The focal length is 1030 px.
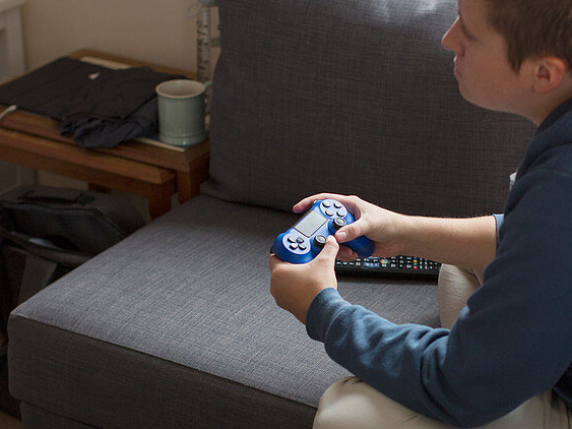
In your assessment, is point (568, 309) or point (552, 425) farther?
point (552, 425)

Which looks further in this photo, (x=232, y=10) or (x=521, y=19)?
(x=232, y=10)

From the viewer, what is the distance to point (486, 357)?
3.45 feet

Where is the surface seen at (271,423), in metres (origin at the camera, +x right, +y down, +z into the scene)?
(-0.02, 0.31, 1.52)

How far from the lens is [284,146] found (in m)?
1.95

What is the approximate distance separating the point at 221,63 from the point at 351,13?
11.5 inches

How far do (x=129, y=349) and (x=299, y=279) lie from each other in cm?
45

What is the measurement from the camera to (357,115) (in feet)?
6.13

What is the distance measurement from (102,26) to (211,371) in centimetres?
132

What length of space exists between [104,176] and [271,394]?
2.80ft

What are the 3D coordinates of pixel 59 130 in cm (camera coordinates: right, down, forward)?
(-47, -17, 221)

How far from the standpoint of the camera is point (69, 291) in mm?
1782

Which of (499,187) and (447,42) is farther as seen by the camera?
(499,187)

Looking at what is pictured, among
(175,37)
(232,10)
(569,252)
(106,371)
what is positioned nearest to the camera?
(569,252)

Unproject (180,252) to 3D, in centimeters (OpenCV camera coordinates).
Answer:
(-19, 7, 189)

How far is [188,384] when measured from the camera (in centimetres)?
159

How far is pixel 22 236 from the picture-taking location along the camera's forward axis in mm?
2089

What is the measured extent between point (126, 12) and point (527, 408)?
170 centimetres

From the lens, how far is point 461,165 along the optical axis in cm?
179

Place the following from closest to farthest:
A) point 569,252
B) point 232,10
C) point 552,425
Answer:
point 569,252 < point 552,425 < point 232,10

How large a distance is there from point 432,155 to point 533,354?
32.4 inches

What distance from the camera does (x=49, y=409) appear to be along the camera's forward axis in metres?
1.77

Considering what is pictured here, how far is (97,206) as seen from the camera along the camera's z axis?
6.93ft
